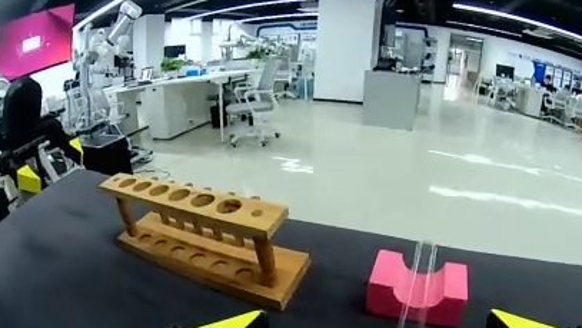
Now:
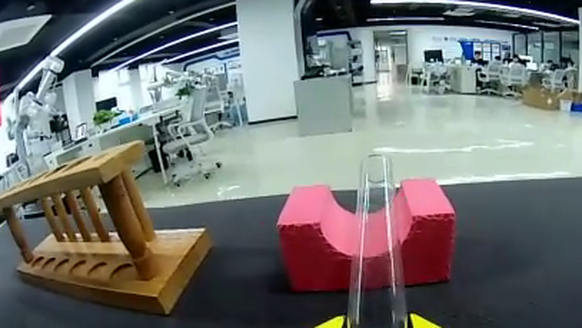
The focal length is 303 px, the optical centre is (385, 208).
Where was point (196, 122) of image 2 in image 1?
[264, 91]
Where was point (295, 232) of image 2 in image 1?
[378, 287]
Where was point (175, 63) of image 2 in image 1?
[249, 24]
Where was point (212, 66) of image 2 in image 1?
[286, 34]
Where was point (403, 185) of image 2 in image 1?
[444, 266]
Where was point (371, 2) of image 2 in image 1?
[453, 5]
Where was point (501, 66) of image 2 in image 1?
[568, 96]
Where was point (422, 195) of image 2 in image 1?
[453, 276]
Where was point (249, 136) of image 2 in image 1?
[311, 112]
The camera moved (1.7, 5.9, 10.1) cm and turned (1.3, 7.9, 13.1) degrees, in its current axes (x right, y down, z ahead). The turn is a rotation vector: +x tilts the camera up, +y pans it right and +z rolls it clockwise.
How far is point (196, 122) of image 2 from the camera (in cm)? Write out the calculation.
In image 1: (264, 91)
Lens distortion: too large to triangulate
Depth by eye: about 257.4 cm
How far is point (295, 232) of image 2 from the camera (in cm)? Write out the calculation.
In image 1: (378, 287)
Lens distortion: small
Without the rotation = (378, 287) rotated by (-1.3, -7.9, -13.1) degrees = (355, 299)
Shift in y = 299 - 232 = 67 px
Pixels from centre = 299 - 208 = 91 px
Depth = (focal length * move down - pixels from centre * move ahead) / shift = (303 * 5.9 - 91 * 10.1) / 67 = (1787.7 - 919.1) / 67 = 868.6 / 67 = 13.0 cm
